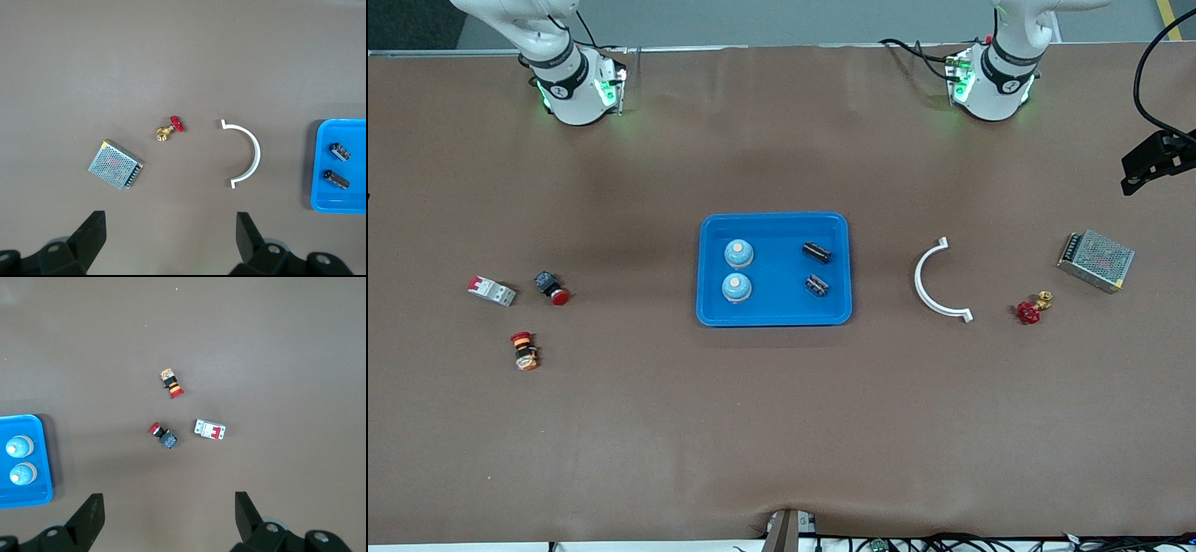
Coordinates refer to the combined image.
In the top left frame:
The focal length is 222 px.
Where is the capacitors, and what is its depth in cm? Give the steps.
Pixel: (340, 151)
Endpoints: (332, 144), (347, 159)
Size in pixels = √((347 − 332)² + (159 − 144)²) = 21 px
Physical size ≈ 5.5 cm
Depth = focal length × physical size / size in pixels = 222 × 5.5 / 21 = 58.1 cm
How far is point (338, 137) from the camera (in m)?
0.61
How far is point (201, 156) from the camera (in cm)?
64.3
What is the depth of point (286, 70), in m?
0.59
